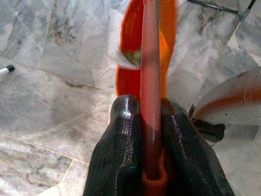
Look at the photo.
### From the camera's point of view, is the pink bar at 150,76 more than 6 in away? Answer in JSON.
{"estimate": false}

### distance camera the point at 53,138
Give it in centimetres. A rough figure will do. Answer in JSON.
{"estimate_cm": 74}

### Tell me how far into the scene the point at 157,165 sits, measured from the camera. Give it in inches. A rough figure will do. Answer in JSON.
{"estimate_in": 3}

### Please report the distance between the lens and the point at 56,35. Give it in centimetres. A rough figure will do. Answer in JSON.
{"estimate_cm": 92}

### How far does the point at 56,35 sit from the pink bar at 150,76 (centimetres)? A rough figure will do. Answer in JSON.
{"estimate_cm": 96}

